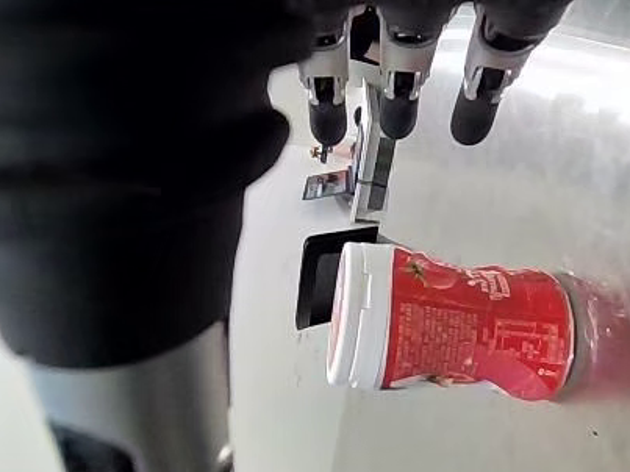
viewer distance to the spot at pixel (621, 180) (mm) = 192
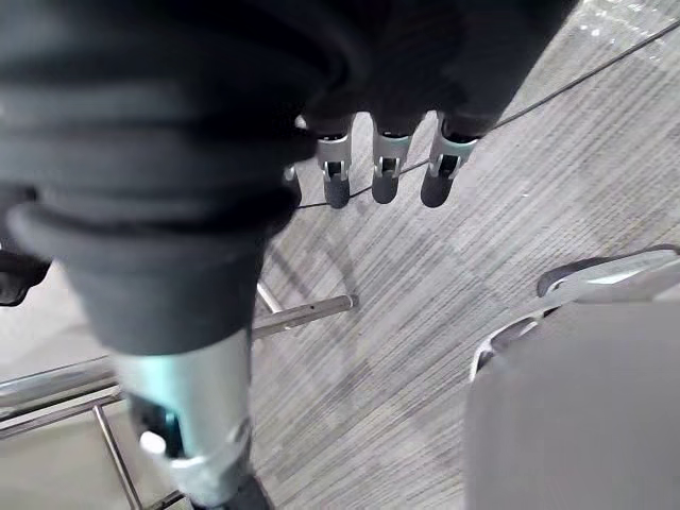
viewer distance to the spot at pixel (497, 437) (mm) = 204
